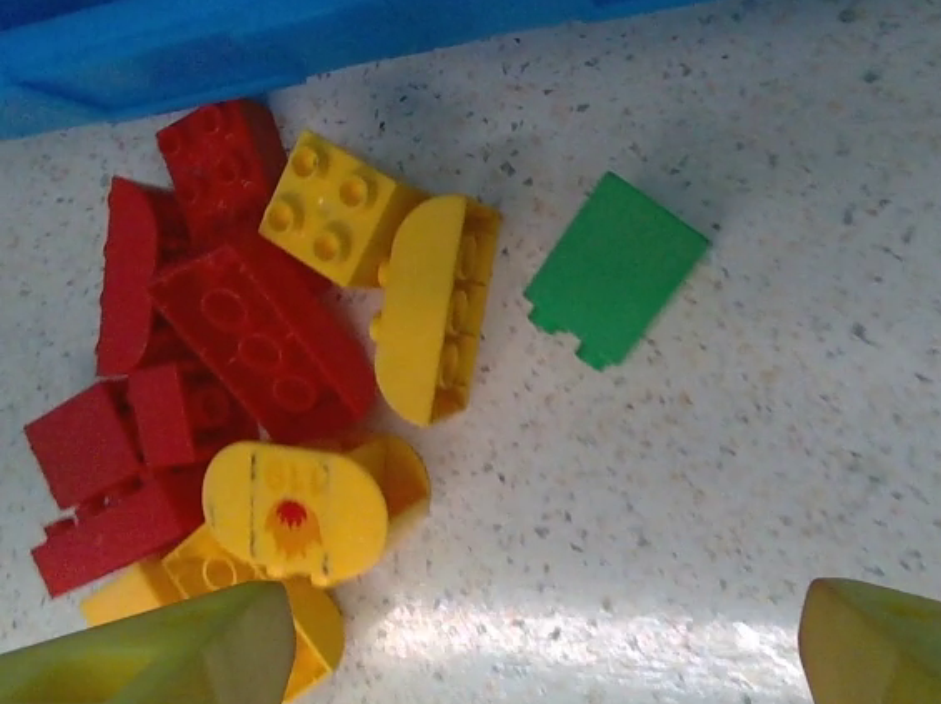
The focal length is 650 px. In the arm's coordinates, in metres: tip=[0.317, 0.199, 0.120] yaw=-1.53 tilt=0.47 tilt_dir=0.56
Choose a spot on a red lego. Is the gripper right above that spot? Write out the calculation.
Red lego: pixel (84, 441)
Where the gripper would land: (631, 466)
Error right in the image ~ -0.174 m
Error up in the image ~ 0.008 m
Image right, in the arm's axes = (cos(yaw), sin(yaw)) = (cos(-1.53), sin(-1.53)) = (0.041, -0.999)
Image up, in the arm's axes = (-sin(yaw), cos(yaw)) = (0.999, 0.041)
Move = error right * image right + error up * image up = -0.174 * (0.041, -0.999) + 0.008 * (0.999, 0.041) = (0.001, 0.174) m
New position = tip + move = (0.317, 0.199) + (0.001, 0.174) = (0.318, 0.373) m
Length of the move = sqrt(0.001**2 + 0.174**2) = 0.174 m
Lined up (within 0.02 m)? 0.174 >= 0.02, so no
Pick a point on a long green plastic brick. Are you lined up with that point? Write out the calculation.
Long green plastic brick: pixel (623, 257)
Where the gripper would land: (631, 466)
Error right in the image ~ 0.001 m
Error up in the image ~ 0.060 m
Image right, in the arm's axes = (cos(yaw), sin(yaw)) = (cos(-1.53), sin(-1.53)) = (0.041, -0.999)
Image up, in the arm's axes = (-sin(yaw), cos(yaw)) = (0.999, 0.041)
Move = error right * image right + error up * image up = 0.001 * (0.041, -0.999) + 0.060 * (0.999, 0.041) = (0.060, 0.001) m
New position = tip + move = (0.317, 0.199) + (0.060, 0.001) = (0.377, 0.200) m
Length of the move = sqrt(0.060**2 + 0.001**2) = 0.060 m
Lined up (within 0.02 m)? 0.060 >= 0.02, so no
